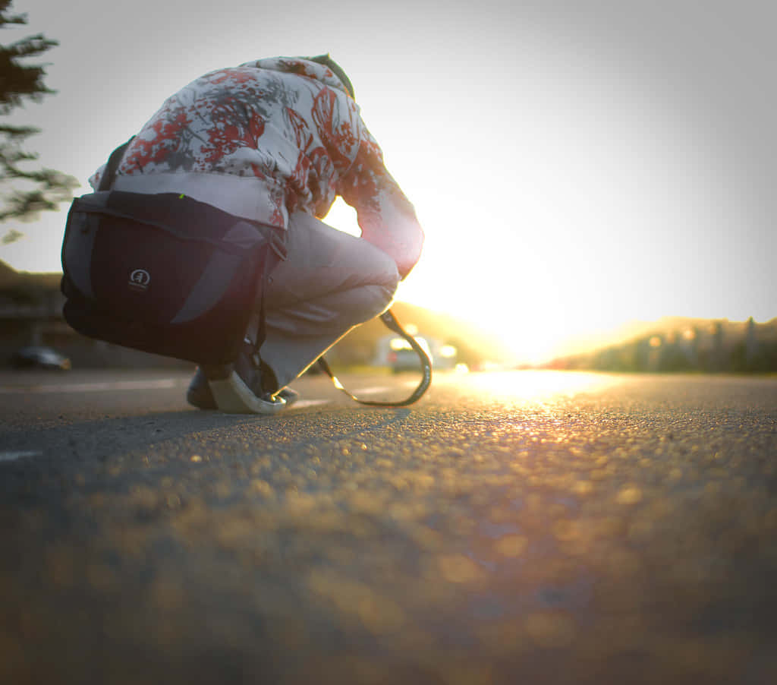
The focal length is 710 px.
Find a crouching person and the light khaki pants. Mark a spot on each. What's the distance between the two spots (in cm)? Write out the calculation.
Crouching person: pixel (289, 192), depth: about 167.0 cm
Light khaki pants: pixel (322, 293), depth: about 182.2 cm
Offset across the image: about 23.4 cm
Depth offset = 182.2 - 167.0 = 15.2 cm
Straight-line distance = sqrt(offset across the image^2 + depth offset^2) = sqrt(23.4^2 + 15.2^2) = 27.9 cm
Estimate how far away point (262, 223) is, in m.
1.536
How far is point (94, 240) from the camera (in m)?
1.463
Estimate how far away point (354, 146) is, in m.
1.829
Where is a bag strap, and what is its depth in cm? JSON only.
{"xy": [415, 347], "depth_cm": 208.0}
